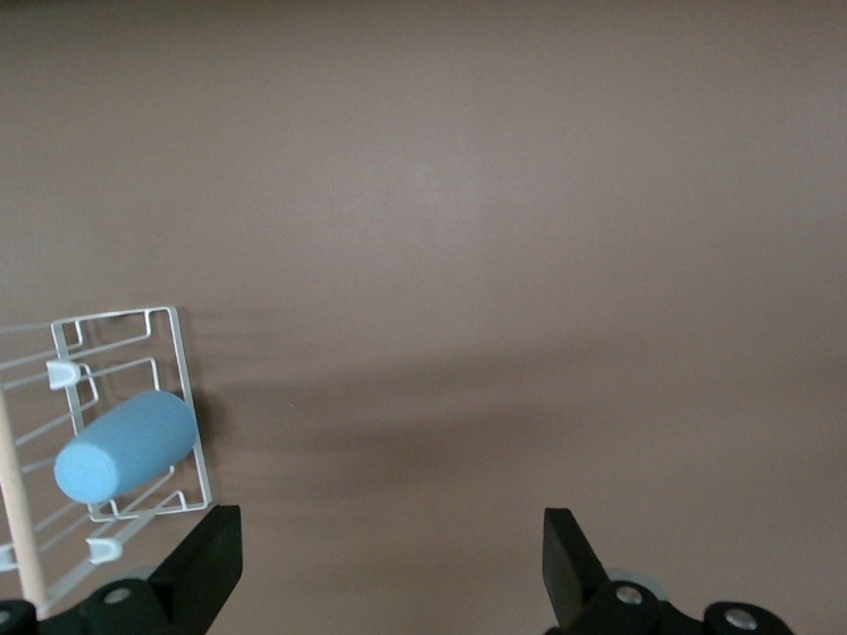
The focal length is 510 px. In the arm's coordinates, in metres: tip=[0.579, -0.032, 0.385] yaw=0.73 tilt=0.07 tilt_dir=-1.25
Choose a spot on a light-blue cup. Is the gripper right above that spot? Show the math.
Light-blue cup: pixel (126, 447)
Going straight down, the gripper lands at: (428, 327)
Error right in the picture ≈ -0.261 m
Error up in the picture ≈ -0.082 m
Picture right, in the arm's axes = (cos(yaw), sin(yaw)) = (cos(0.73), sin(0.73)) = (0.745, 0.667)
Picture up, in the arm's axes = (-sin(yaw), cos(yaw)) = (-0.667, 0.745)
Move = error right × picture right + error up × picture up = -0.261 × (0.745, 0.667) + (-0.082) × (-0.667, 0.745) = (-0.140, -0.235) m
New position = tip + move = (0.579, -0.032) + (-0.140, -0.235) = (0.439, -0.267) m
Length of the move = √((-0.140)² + (-0.235)²) = 0.274 m
Lined up (within 0.02 m)? 0.274 ≥ 0.02, so no
